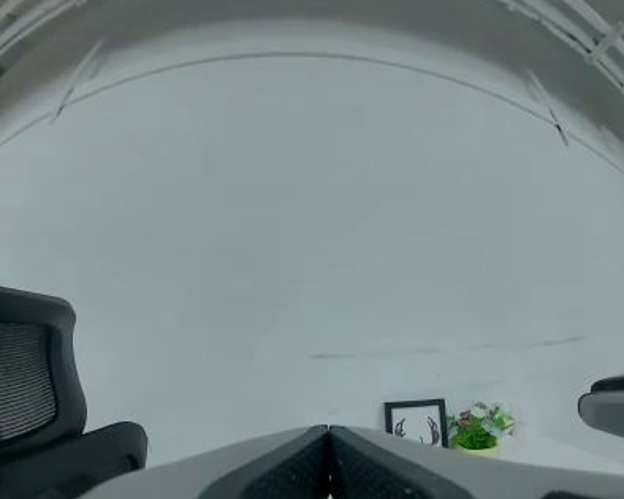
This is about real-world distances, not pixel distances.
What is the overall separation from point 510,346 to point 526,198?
548 mm

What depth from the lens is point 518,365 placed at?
48.9 centimetres

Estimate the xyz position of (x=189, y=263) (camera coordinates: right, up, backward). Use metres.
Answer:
(-0.311, -0.026, -0.581)

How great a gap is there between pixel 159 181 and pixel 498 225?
1.039 meters

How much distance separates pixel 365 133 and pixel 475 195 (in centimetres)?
39.8

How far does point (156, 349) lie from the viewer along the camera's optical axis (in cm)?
50.2

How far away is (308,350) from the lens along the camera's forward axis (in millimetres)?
507

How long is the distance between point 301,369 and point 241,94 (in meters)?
0.908

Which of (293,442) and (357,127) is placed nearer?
(293,442)

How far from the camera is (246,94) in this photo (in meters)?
0.803

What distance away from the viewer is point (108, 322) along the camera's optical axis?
0.523 metres

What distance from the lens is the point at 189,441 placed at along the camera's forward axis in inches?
16.47

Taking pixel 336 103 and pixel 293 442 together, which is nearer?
pixel 293 442

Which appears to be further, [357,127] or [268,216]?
[357,127]

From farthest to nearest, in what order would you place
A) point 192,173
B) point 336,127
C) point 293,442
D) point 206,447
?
1. point 336,127
2. point 192,173
3. point 206,447
4. point 293,442

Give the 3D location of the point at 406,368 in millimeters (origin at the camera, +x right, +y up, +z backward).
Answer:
(226, -275, -491)

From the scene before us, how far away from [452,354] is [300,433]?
22.90 inches

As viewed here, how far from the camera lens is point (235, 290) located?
0.557 meters

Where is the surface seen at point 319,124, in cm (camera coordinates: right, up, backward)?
(1.9, 39.8, -75.0)

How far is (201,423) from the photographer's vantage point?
437 mm

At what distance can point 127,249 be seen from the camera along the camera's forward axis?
0.596m

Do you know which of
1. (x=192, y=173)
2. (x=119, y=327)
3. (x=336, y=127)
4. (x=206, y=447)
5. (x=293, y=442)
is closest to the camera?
(x=293, y=442)

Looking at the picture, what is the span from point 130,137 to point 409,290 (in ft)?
3.414
